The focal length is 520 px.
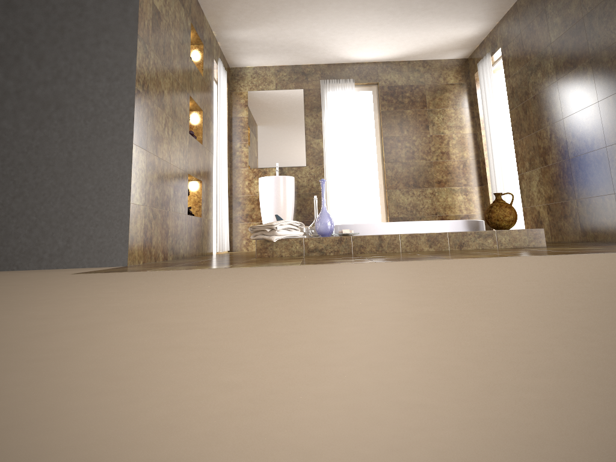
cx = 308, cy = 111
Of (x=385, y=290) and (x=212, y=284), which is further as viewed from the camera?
(x=212, y=284)

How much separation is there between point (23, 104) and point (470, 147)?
216 inches

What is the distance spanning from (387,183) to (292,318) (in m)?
6.29

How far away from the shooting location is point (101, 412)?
34 centimetres

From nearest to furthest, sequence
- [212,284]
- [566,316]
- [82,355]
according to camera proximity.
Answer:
[82,355] < [566,316] < [212,284]

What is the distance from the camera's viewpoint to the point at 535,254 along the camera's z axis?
245 centimetres

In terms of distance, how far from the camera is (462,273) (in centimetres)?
143

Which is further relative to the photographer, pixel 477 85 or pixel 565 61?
pixel 477 85

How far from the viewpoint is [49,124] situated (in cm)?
318

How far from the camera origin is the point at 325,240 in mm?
3600

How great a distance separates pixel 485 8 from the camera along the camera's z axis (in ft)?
18.7

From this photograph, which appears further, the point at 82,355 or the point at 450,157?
the point at 450,157

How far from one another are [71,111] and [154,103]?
582 millimetres

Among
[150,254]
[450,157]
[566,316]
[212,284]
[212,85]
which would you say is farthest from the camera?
[450,157]

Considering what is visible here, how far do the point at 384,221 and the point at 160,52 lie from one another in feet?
13.6

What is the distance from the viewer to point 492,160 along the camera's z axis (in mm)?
6301

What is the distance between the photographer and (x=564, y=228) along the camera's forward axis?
4690mm

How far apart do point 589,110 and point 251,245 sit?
4.27 metres

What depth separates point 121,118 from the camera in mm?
3183

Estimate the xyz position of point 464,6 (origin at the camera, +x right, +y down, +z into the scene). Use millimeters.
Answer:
(1694, -1134, 5643)

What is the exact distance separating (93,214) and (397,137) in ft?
15.4

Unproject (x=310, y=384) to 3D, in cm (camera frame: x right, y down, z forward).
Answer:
(0, 20, 39)

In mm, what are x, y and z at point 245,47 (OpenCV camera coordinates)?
(-793, -809, 6555)
